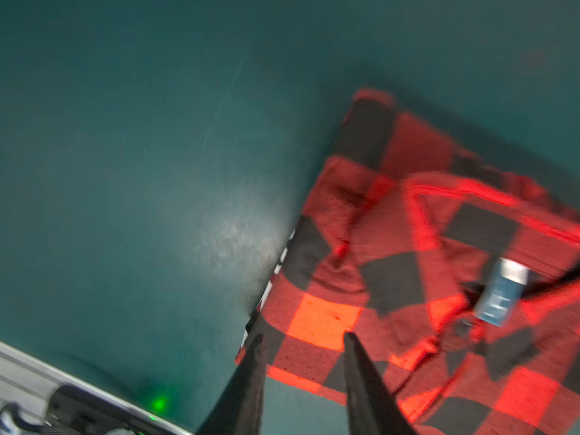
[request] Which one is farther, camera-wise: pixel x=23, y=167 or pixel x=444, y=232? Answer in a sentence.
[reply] Pixel x=23, y=167 is farther.
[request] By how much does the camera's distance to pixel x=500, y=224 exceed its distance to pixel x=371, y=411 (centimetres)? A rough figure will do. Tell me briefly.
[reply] 8 cm more distance.
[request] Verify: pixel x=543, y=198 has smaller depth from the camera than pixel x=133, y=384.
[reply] yes
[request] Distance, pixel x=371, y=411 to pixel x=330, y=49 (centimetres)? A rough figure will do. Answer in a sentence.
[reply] That's roughly 19 cm.
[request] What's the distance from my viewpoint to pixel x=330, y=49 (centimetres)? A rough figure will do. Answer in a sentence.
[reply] Pixel x=330, y=49 sits about 17 cm away.
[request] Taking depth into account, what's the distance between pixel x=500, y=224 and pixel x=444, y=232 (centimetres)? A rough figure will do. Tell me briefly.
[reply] approx 3 cm
